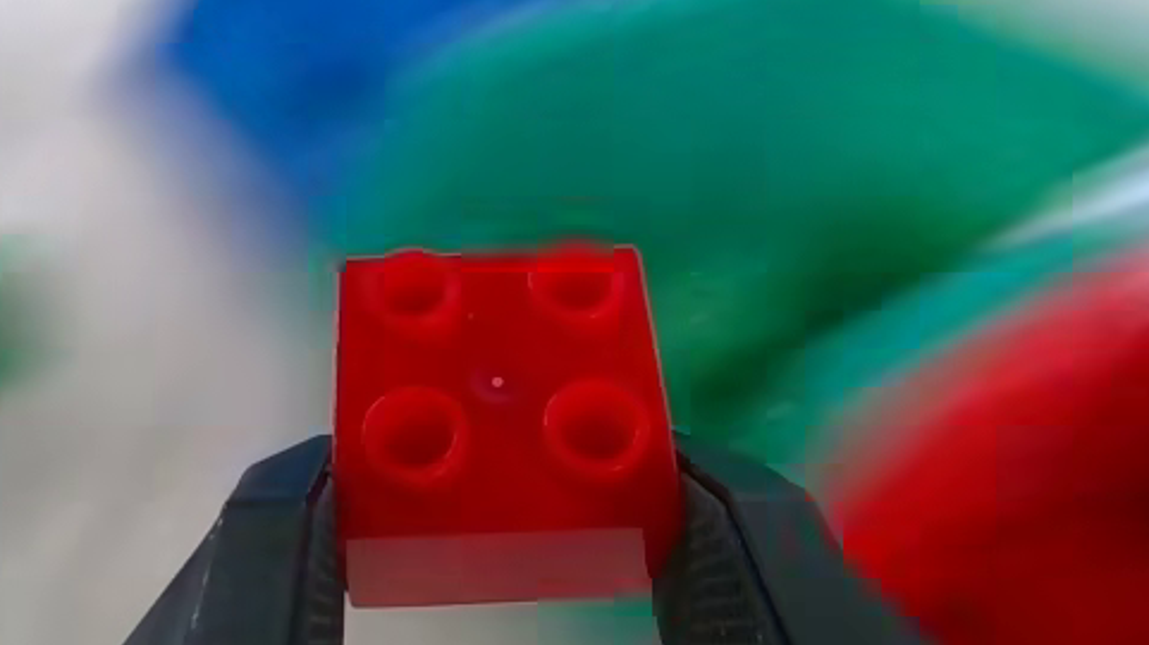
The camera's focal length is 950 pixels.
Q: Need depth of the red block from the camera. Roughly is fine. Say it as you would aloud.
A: nine centimetres
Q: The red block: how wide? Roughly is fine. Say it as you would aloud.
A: three centimetres
